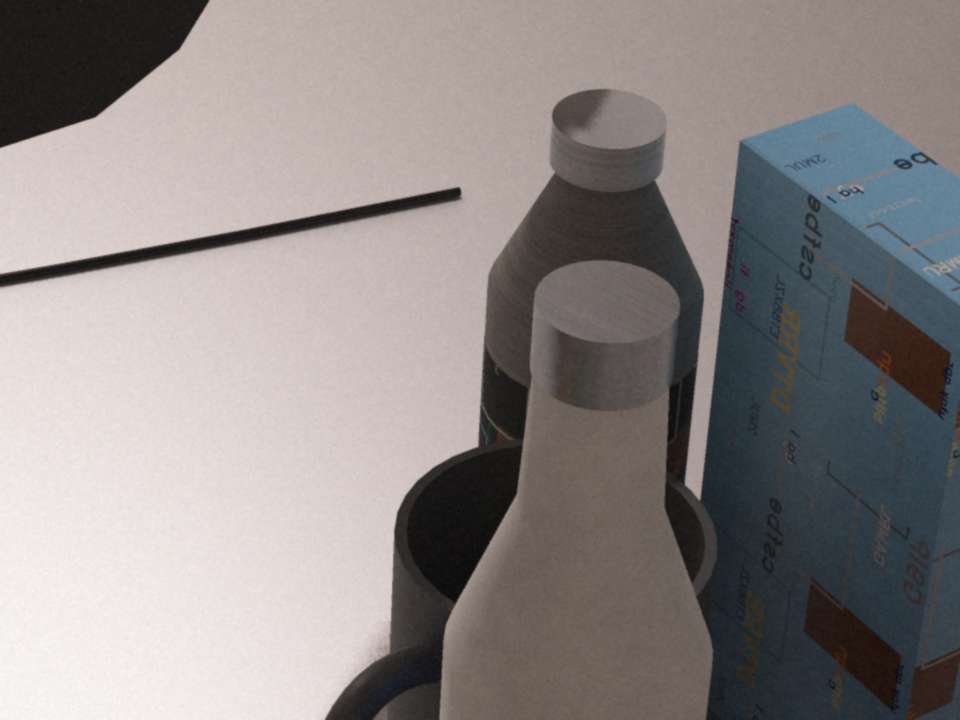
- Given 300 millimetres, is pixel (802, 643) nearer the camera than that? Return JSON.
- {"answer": false}
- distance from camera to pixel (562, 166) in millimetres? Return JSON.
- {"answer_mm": 806}
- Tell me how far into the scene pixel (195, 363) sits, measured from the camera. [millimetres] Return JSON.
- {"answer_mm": 1009}
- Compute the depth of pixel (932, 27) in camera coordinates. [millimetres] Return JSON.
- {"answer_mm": 1213}
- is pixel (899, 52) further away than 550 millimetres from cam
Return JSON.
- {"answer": true}
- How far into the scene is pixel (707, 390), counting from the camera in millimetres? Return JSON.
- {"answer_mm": 1010}
